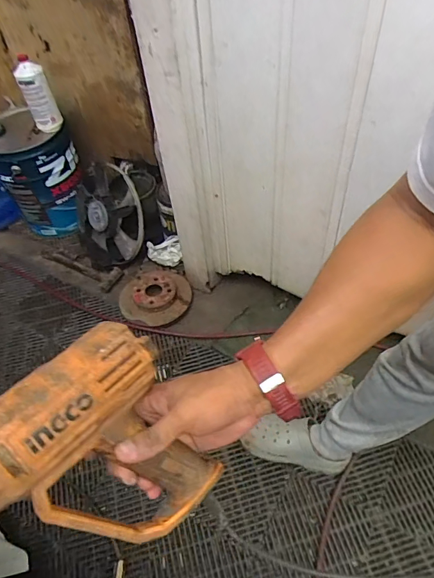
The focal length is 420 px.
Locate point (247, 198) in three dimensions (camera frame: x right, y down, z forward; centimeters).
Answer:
(7.7, -23.0, 106.8)

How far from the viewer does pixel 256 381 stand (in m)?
0.374

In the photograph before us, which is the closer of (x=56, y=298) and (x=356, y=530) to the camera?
(x=356, y=530)

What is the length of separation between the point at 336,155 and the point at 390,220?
534 millimetres

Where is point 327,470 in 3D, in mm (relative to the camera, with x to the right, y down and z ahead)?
(263, 433, 998)

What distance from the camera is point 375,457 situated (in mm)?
1016

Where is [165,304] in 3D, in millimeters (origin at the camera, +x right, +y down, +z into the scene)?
(-163, 48, 1324)

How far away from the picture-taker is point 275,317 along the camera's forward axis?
4.342 feet

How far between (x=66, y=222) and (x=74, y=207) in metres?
0.071

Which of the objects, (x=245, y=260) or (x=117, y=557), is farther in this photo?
(x=245, y=260)

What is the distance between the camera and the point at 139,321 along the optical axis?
4.319ft

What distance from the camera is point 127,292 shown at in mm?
1363

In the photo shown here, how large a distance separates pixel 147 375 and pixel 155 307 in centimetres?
96.4

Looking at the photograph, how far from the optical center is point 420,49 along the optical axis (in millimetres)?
647

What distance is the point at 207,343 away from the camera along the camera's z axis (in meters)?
1.276

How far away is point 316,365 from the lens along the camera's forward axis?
1.253 ft

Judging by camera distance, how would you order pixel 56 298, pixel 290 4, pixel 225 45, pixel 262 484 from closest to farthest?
1. pixel 290 4
2. pixel 225 45
3. pixel 262 484
4. pixel 56 298

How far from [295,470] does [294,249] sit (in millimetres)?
549

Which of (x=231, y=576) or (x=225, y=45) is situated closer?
(x=225, y=45)

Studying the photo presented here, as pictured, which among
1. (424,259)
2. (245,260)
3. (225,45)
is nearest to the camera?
(424,259)

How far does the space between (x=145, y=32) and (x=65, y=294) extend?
898mm

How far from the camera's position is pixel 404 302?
375mm

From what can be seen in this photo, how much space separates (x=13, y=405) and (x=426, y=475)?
1.011 metres
